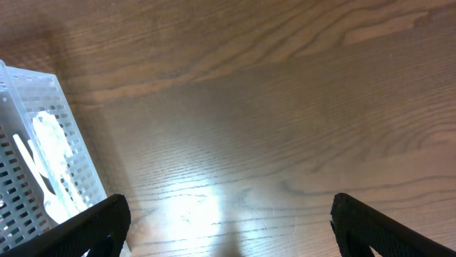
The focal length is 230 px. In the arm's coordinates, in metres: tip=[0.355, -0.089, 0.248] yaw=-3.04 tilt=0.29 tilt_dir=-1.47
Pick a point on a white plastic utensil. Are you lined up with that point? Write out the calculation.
White plastic utensil: pixel (54, 208)
Where the gripper would land: (227, 126)
Offset right in the image: about -0.278 m
Offset up in the image: about -0.133 m
Image right, in the arm's axes = (cos(yaw), sin(yaw)) = (cos(-3.04), sin(-3.04)) = (-0.995, -0.101)
Image up, in the arm's axes = (-sin(yaw), cos(yaw)) = (0.101, -0.995)
Move = offset right * image right + offset up * image up = -0.278 * (-0.995, -0.101) + (-0.133) * (0.101, -0.995) = (0.263, 0.160) m
Goal = tip + move = (0.355, -0.089) + (0.263, 0.160) = (0.618, 0.071) m
Distance to move = sqrt(0.263^2 + 0.160^2) = 0.308 m
Lined up (within 0.02 m)? 0.308 >= 0.02, so no
